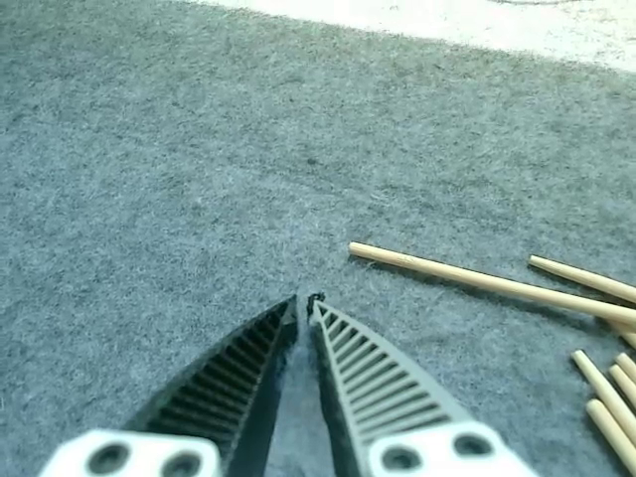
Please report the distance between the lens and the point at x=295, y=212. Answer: 0.218 meters
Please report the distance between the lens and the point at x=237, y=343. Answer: 0.112 meters
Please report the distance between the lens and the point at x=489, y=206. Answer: 0.203 meters
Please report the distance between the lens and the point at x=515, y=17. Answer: 0.263 meters
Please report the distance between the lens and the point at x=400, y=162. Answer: 0.223 meters
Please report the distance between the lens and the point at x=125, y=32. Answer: 0.316 meters
